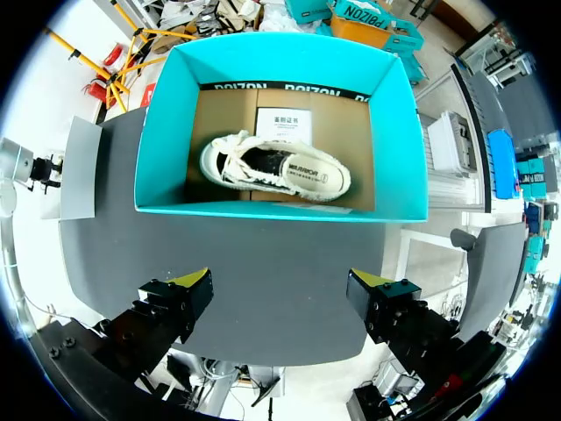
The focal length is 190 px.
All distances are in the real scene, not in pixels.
Query: How long would a straight line from point column 169, row 292 to point column 226, row 232 be? Reply in plain English.
Result: Measured point to point, point column 169, row 292 and point column 226, row 232 are 285 millimeters apart.
Query: Straight-line distance, point column 196, row 135 to point column 244, row 122? Reply in plain English.
Result: distance from point column 196, row 135 to point column 244, row 122 is roughly 107 millimeters
Query: What distance is point column 169, row 292 from the camera at? Reply in plain English.
Result: Measured from the camera, point column 169, row 292 is 68 millimeters away.
